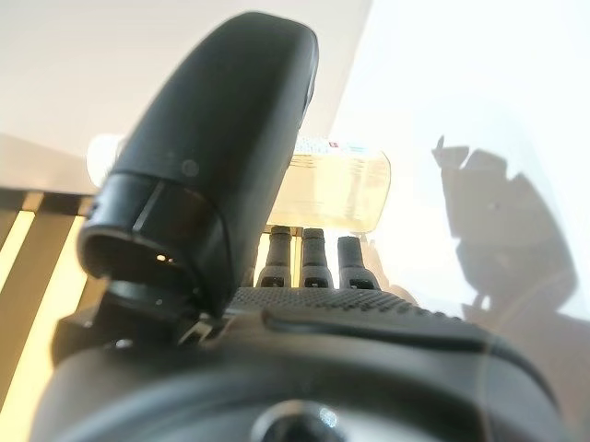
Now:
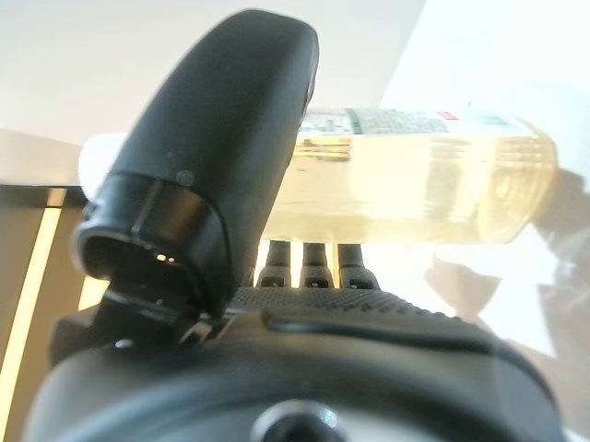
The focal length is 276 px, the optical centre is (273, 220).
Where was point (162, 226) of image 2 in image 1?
on the gripper
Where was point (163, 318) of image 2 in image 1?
on the gripper
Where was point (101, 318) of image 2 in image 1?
on the gripper
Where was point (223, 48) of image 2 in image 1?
on the gripper
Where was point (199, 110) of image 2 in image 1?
on the gripper
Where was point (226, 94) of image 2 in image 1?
on the gripper
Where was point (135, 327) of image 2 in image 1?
on the gripper
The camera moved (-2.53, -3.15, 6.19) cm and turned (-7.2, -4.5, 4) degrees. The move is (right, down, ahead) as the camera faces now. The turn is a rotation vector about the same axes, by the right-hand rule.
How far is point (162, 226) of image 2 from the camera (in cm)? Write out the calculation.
In image 1: it moves with the camera, so can't triangulate
Depth by eye ≈ 4.9 cm
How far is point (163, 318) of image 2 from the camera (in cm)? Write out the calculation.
In image 1: it moves with the camera, so can't triangulate
Depth by eye ≈ 5.7 cm
